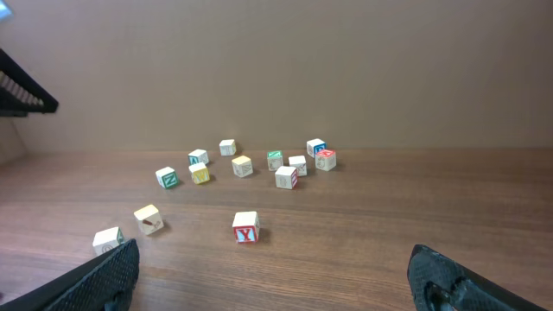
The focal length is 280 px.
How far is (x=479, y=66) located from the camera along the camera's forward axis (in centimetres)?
49.3

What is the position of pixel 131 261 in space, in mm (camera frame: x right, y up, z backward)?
(-47, -35, -91)

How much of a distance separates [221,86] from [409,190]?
0.44 metres

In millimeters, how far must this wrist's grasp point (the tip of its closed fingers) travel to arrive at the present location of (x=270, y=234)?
312

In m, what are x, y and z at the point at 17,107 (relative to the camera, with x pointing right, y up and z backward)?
(-0.262, 0.048, -0.284)

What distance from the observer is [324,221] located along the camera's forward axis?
1.338 feet

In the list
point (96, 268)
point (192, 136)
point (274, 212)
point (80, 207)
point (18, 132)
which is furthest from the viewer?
point (18, 132)

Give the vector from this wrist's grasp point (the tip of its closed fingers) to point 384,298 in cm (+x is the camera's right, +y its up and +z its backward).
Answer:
(11.3, -11.2, -18.9)

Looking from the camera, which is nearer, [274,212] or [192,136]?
[274,212]

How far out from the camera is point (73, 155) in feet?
2.71

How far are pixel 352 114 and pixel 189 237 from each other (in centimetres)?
39.6

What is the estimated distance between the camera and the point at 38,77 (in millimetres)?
757

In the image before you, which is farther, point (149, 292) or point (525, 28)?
point (525, 28)

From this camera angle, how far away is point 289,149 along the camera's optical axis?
0.66m

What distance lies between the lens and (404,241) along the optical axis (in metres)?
0.35

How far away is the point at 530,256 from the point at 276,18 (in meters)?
0.52

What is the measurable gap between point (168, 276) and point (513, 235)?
42.7 cm

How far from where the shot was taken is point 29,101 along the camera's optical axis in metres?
0.30

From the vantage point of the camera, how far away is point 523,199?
39.5 centimetres

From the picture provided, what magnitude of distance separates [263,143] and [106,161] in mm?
423

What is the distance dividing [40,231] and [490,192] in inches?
28.83

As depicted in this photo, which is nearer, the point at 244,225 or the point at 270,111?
the point at 244,225

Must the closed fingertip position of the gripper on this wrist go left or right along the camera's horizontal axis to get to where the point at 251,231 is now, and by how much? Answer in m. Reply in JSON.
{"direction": "left", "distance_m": 0.029}

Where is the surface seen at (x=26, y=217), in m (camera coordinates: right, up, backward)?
(-0.468, -0.119, -0.524)

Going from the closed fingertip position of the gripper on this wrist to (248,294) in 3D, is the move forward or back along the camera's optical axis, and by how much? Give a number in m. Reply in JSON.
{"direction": "forward", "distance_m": 0.214}

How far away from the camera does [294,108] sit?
24.22 inches

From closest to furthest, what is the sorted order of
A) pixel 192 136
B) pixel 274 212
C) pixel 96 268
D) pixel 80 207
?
1. pixel 96 268
2. pixel 274 212
3. pixel 80 207
4. pixel 192 136
